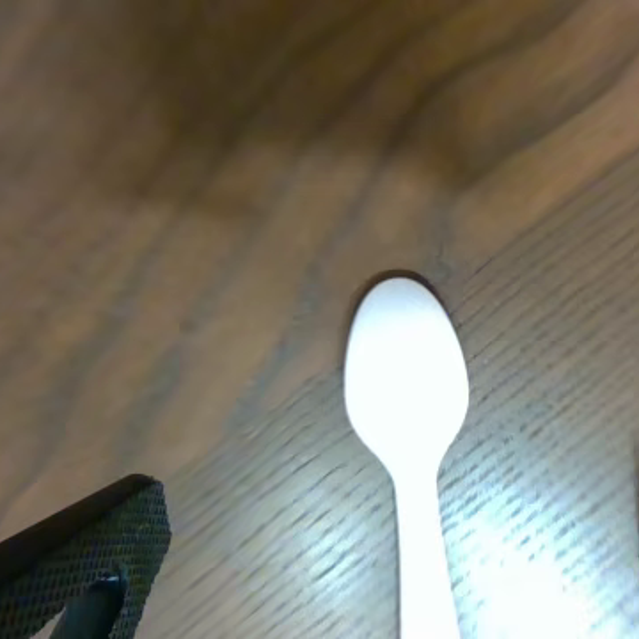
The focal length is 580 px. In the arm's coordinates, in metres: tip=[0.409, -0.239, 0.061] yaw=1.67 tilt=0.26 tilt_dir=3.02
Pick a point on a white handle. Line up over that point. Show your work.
White handle: pixel (416, 606)
Going straight down, the gripper lands at: (388, 402)
Gap right in the picture ≈ 0.008 m
Gap up in the picture ≈ -0.067 m
Picture right, in the arm's axes = (cos(yaw), sin(yaw)) = (cos(1.67), sin(1.67)) = (-0.099, 0.995)
Picture up, in the arm's axes = (-sin(yaw), cos(yaw)) = (-0.995, -0.099)
Move = gap right * picture right + gap up * picture up = 0.008 * (-0.099, 0.995) + (-0.067) * (-0.995, -0.099) = (0.066, 0.015) m
Goal = tip + move = (0.409, -0.239) + (0.066, 0.015) = (0.475, -0.224) m
Distance to move = sqrt(0.066^2 + 0.015^2) = 0.068 m
Lined up to begin with (within 0.02 m)? 0.068 >= 0.02, so no
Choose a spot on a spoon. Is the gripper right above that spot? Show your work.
Spoon: pixel (403, 364)
Going straight down, the gripper lands at: (388, 402)
Gap right in the picture ≈ 0.004 m
Gap up in the picture ≈ 0.011 m
Picture right, in the arm's axes = (cos(yaw), sin(yaw)) = (cos(1.67), sin(1.67)) = (-0.099, 0.995)
Picture up, in the arm's axes = (-sin(yaw), cos(yaw)) = (-0.995, -0.099)
Move = gap right * picture right + gap up * picture up = 0.004 * (-0.099, 0.995) + 0.011 * (-0.995, -0.099) = (-0.011, 0.003) m
Goal = tip + move = (0.409, -0.239) + (-0.011, 0.003) = (0.398, -0.236) m
Distance to move = sqrt((-0.011)^2 + 0.003^2) = 0.011 m
Lined up (within 0.02 m)? 0.011 < 0.02, so yes
